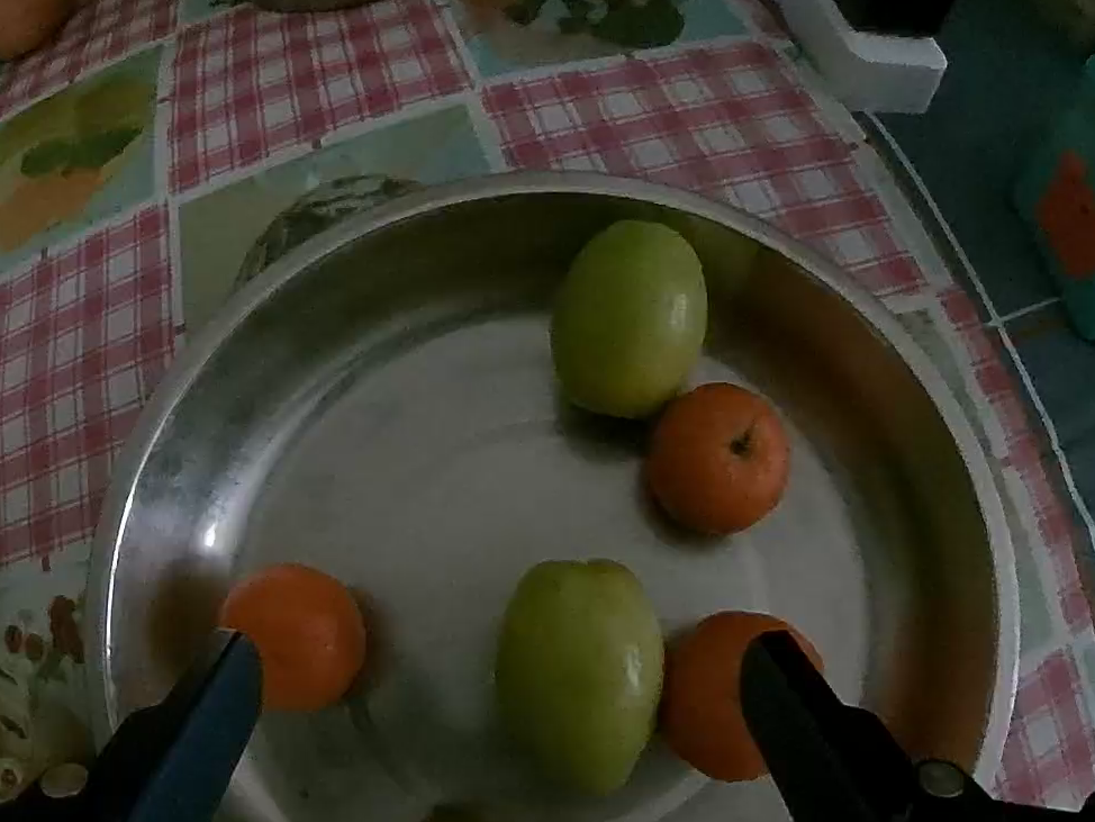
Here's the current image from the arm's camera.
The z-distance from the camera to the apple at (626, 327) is 16 centimetres.
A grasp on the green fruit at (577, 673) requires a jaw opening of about 4 centimetres.
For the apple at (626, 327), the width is 4 centimetres.
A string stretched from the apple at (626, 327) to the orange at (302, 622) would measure 10 centimetres.
